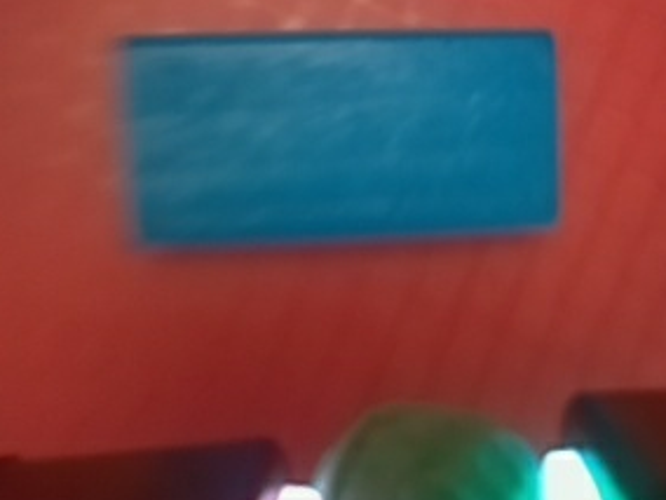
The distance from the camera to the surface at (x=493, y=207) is 4.4 inches.
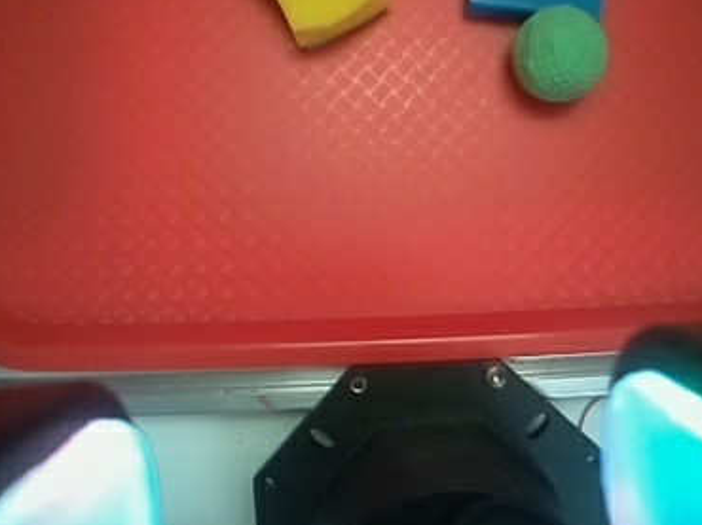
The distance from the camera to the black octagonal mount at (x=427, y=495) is 8.0 inches.
